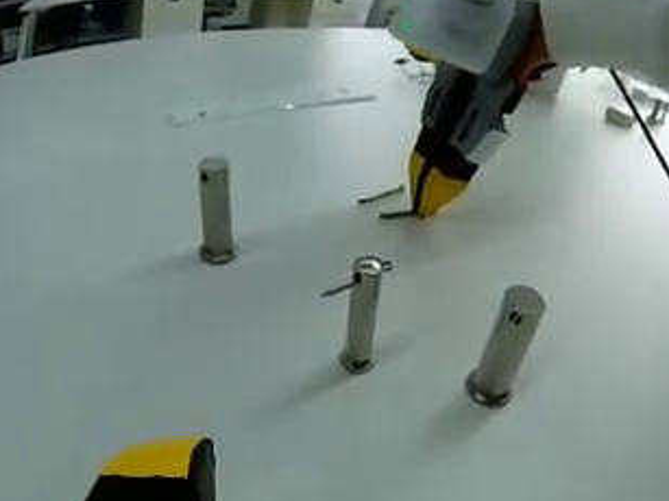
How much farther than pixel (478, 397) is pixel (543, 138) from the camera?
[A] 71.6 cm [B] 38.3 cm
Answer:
[B] 38.3 cm
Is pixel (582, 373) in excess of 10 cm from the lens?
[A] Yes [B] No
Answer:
[A] Yes
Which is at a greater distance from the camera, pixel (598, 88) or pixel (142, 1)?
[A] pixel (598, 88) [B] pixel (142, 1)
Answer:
[B] pixel (142, 1)
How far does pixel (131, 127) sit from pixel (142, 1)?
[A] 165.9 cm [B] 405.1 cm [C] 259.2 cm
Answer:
[C] 259.2 cm
